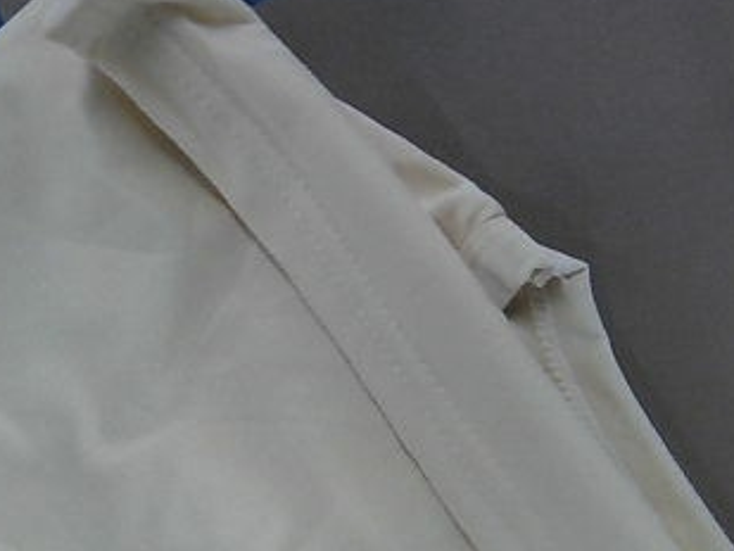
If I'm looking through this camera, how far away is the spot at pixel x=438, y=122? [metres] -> ~0.291 metres
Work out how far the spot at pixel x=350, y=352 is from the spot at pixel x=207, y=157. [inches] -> ~2.4 inches
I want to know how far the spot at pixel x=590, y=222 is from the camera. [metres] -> ~0.283 metres
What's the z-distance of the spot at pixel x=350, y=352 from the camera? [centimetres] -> ~27.4 centimetres
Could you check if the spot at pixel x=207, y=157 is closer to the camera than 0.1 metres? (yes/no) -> no
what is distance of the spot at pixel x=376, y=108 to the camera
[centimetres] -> ~29.5 centimetres
